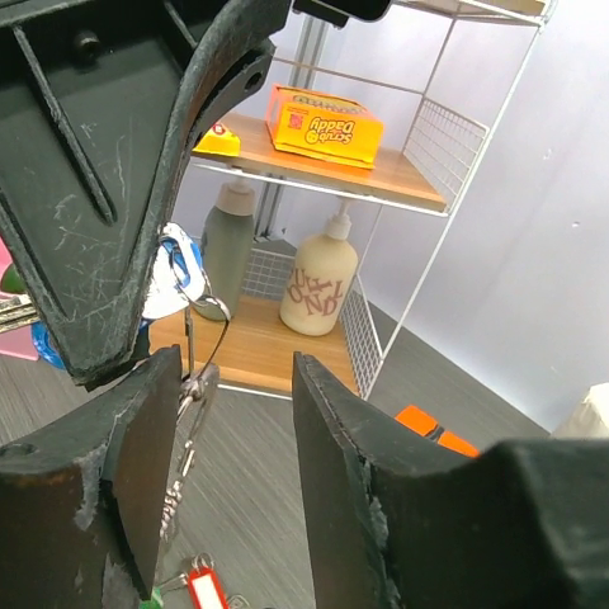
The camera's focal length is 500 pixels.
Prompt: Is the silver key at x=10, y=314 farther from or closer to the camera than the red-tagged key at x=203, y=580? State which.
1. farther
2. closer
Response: 2.

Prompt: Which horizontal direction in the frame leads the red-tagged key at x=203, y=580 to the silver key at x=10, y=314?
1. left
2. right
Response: 1.

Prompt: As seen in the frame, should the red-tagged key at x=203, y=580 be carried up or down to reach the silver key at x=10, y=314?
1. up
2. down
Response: 1.

